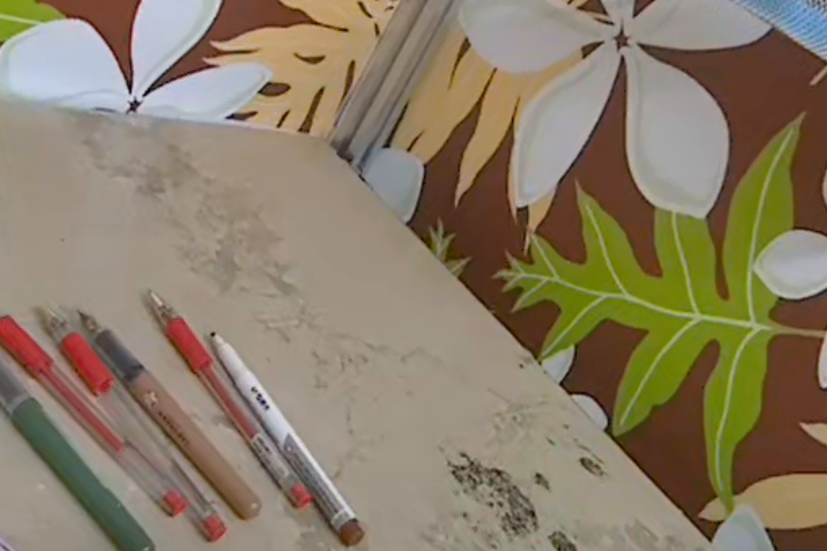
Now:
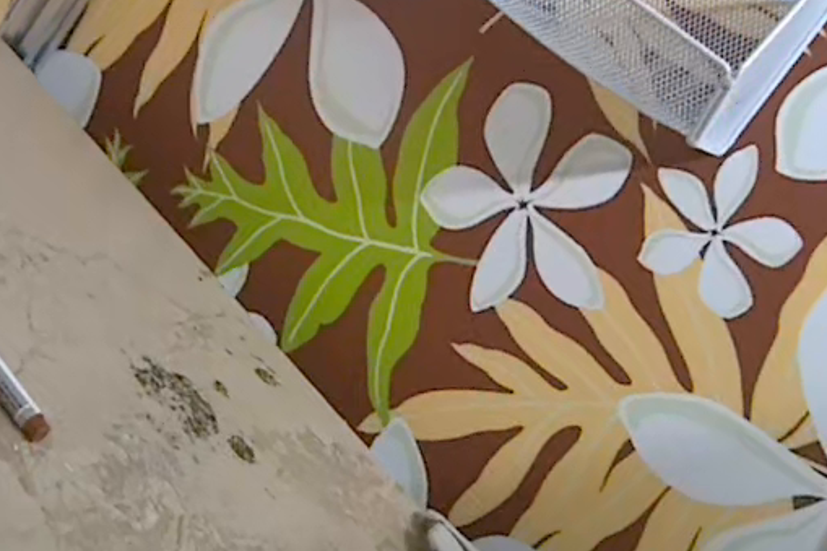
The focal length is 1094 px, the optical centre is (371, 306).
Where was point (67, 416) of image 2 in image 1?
[382, 519]
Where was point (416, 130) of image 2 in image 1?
[746, 195]
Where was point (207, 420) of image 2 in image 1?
[526, 515]
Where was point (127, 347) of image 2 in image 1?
[444, 443]
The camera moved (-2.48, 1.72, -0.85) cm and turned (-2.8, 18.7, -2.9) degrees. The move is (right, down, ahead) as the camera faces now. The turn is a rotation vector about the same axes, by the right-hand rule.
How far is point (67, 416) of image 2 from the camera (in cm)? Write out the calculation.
Match in image 1: (382, 519)
Lens distortion: small, but non-square pixels can throw off triangulation
Depth ≈ 50.7 cm
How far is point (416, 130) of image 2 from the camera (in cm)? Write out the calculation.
Match in image 1: (746, 195)
Lens distortion: small, but non-square pixels can throw off triangulation
Depth ≈ 78.0 cm
